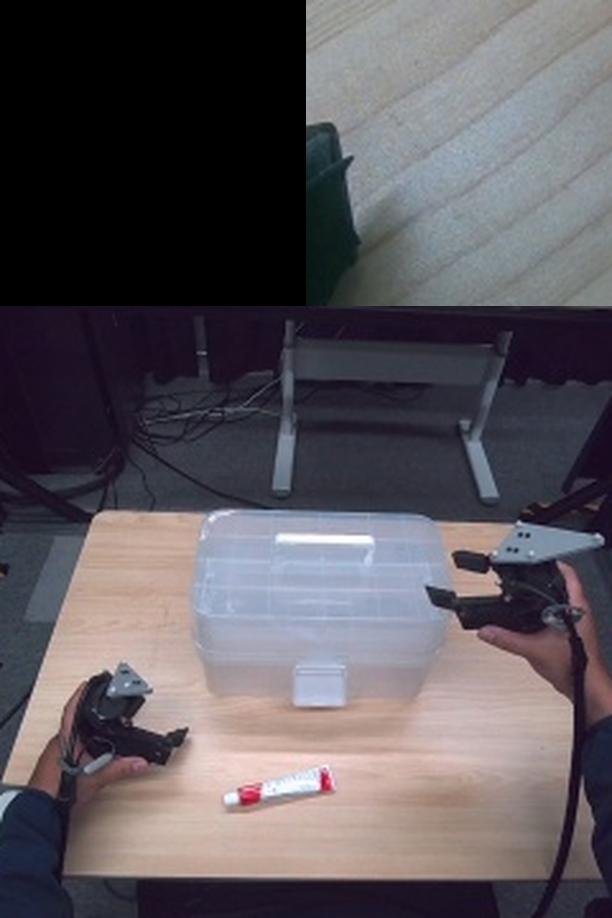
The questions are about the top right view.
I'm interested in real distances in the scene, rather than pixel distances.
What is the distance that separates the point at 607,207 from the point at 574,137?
0.014 m

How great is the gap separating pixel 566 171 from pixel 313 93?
0.047 meters

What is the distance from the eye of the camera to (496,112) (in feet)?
0.348

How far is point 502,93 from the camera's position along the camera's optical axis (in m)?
0.108

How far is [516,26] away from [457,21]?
11 millimetres

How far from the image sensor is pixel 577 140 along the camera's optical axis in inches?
3.98

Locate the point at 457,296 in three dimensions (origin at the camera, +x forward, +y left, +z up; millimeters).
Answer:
(95, 0, -22)

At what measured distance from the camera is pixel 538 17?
11.2cm

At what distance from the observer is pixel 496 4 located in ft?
0.378

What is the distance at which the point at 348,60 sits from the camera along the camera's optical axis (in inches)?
4.58

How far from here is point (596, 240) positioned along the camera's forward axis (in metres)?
0.094

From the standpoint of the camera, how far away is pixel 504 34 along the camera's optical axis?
11.2 centimetres

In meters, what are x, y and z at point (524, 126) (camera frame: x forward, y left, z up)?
(0.104, -0.011, 0.005)

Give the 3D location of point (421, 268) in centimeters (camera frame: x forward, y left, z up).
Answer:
(9.8, 0.5, -1.8)

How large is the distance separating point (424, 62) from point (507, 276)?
4.2cm

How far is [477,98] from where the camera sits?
10.8cm
